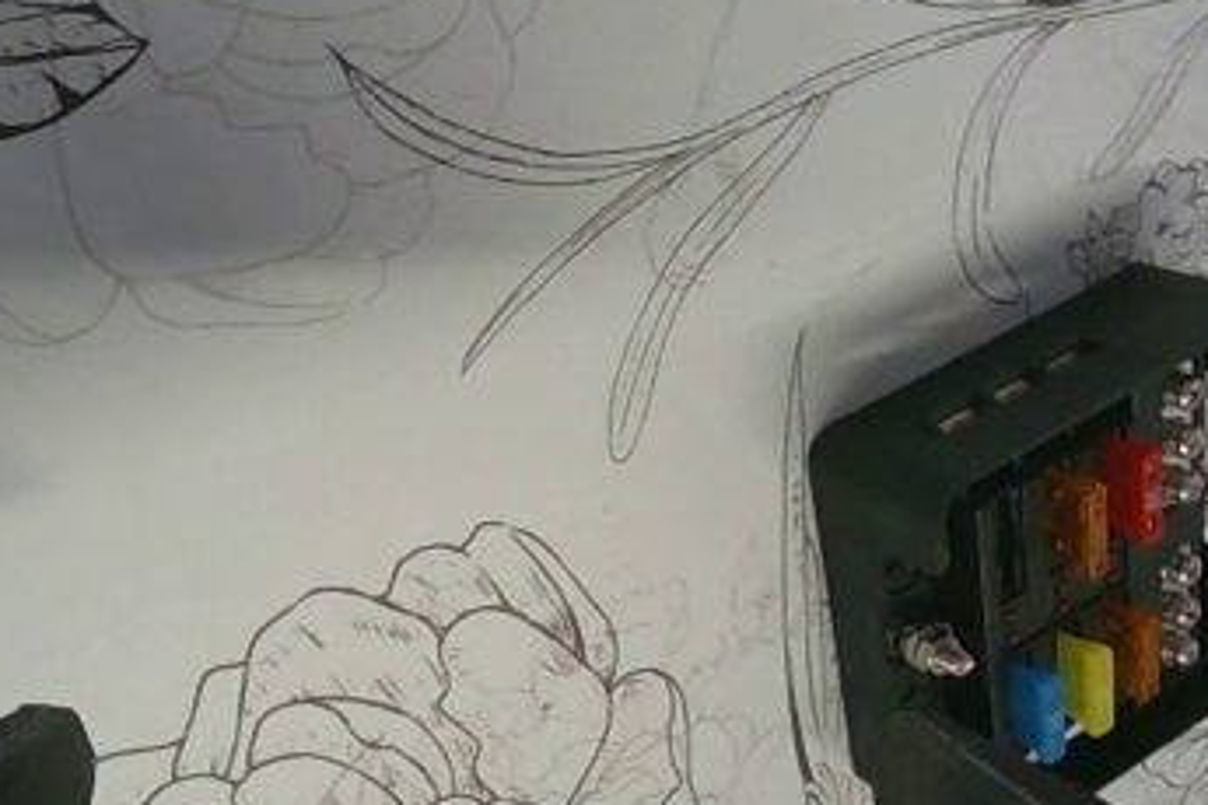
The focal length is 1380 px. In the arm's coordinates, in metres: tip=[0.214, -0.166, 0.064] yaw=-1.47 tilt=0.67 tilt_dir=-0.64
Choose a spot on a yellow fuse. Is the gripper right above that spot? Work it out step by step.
Yellow fuse: pixel (1087, 663)
Where the gripper would land: (252, 550)
Gap right in the image ~ 0.147 m
Gap up in the image ~ -0.040 m
Image right, in the arm's axes = (cos(yaw), sin(yaw)) = (cos(-1.47), sin(-1.47)) = (0.101, -0.995)
Image up, in the arm's axes = (-sin(yaw), cos(yaw)) = (0.995, 0.101)
Move = gap right * image right + gap up * image up = 0.147 * (0.101, -0.995) + (-0.040) * (0.995, 0.101) = (-0.025, -0.150) m
New position = tip + move = (0.214, -0.166) + (-0.025, -0.150) = (0.189, -0.316) m
Distance to move = sqrt((-0.025)**2 + (-0.150)**2) = 0.152 m
Lined up (within 0.02 m)? 0.152 >= 0.02, so no
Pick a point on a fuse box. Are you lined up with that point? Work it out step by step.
Fuse box: pixel (1031, 586)
Where the gripper would land: (252, 550)
Gap right in the image ~ 0.135 m
Gap up in the image ~ -0.025 m
Image right, in the arm's axes = (cos(yaw), sin(yaw)) = (cos(-1.47), sin(-1.47)) = (0.101, -0.995)
Image up, in the arm's axes = (-sin(yaw), cos(yaw)) = (0.995, 0.101)
Move = gap right * image right + gap up * image up = 0.135 * (0.101, -0.995) + (-0.025) * (0.995, 0.101) = (-0.011, -0.137) m
New position = tip + move = (0.214, -0.166) + (-0.011, -0.137) = (0.203, -0.303) m
Distance to move = sqrt((-0.011)**2 + (-0.137)**2) = 0.137 m
Lined up (within 0.02 m)? 0.137 >= 0.02, so no
